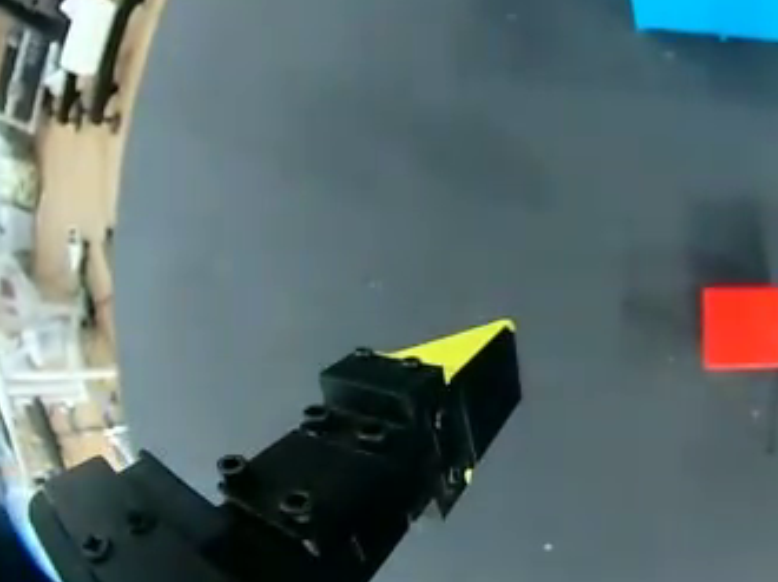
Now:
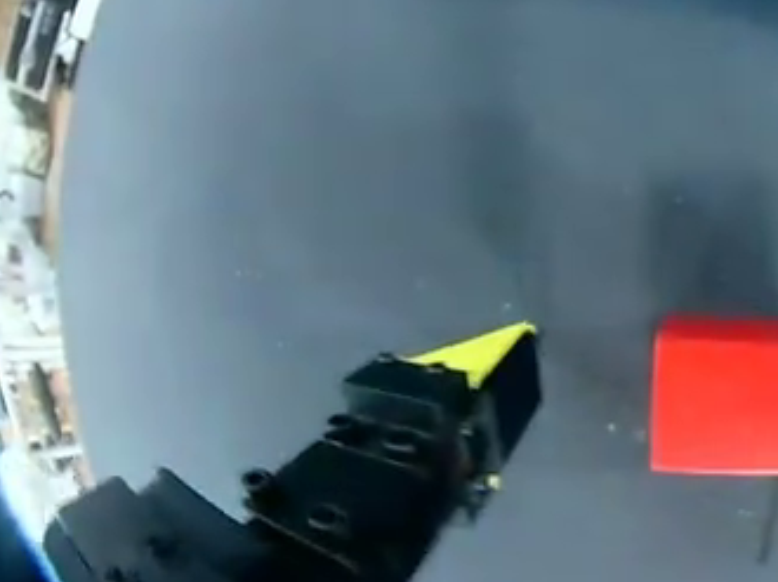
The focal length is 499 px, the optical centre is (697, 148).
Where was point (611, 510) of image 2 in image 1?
[669, 426]
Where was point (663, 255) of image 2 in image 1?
[697, 251]
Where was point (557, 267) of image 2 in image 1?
[630, 263]
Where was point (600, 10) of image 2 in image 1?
[645, 96]
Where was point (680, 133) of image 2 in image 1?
[703, 175]
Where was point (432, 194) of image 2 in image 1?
[539, 222]
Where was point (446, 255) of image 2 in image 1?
[552, 262]
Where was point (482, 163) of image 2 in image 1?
[574, 200]
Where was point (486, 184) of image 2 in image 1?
[578, 213]
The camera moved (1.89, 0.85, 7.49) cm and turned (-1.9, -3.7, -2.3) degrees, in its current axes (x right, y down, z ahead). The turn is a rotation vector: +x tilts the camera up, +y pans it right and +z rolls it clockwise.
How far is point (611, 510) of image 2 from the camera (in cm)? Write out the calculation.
In image 1: (669, 426)
Lens distortion: too large to triangulate
Depth by eye ~ 10.6 cm
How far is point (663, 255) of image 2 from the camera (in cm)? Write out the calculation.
In image 1: (697, 251)
Lens distortion: small
Without the rotation = (697, 251) rotated by (1.9, 3.7, 2.3) degrees = (725, 235)
Parallax in x = 725 - 663 = 62 px
Pixels from centre = 725 - 697 = 28 px
Depth = (focal length * move right - pixels from centre * move ahead) / parallax = (499 * 1.89 - 28 * 7.49) / 62 = (943.11 - 209.72) / 62 = 733.39 / 62 = 11.8 cm
